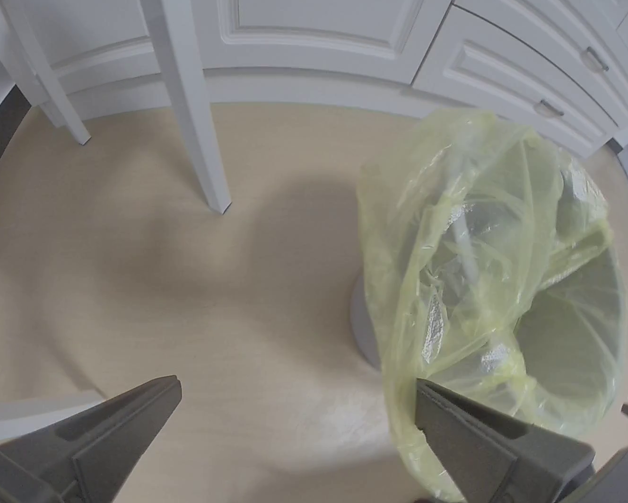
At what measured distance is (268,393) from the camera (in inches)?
10.79

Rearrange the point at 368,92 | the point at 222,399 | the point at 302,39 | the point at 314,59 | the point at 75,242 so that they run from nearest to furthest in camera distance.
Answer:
1. the point at 222,399
2. the point at 75,242
3. the point at 302,39
4. the point at 314,59
5. the point at 368,92

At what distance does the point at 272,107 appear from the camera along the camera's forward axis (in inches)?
17.80

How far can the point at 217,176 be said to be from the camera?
28.2 centimetres

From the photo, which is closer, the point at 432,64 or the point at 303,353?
the point at 303,353

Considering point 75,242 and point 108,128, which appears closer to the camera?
point 75,242

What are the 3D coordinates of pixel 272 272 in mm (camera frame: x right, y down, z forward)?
(-57, 29, 332)

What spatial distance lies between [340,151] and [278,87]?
17.9cm

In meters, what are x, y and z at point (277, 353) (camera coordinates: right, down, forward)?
(-0.045, 0.129, 0.294)

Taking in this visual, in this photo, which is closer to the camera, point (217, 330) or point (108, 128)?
point (217, 330)

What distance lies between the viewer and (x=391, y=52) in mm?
359

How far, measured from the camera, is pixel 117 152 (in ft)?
1.173

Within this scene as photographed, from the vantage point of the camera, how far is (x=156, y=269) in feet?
0.990

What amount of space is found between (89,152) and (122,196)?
16.2cm

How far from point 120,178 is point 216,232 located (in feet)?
0.714

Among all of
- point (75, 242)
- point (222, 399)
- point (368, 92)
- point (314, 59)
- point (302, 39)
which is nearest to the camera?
point (222, 399)

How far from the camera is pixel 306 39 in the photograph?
33.2 centimetres

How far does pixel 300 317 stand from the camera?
0.316 meters

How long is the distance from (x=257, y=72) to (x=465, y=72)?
40.3cm

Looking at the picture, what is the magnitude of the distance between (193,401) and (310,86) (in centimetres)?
56.1

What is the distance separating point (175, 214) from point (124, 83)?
11.81 inches

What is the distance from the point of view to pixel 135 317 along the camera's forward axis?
0.273 metres

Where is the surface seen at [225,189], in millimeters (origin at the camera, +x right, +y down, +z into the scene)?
(-119, -85, 317)
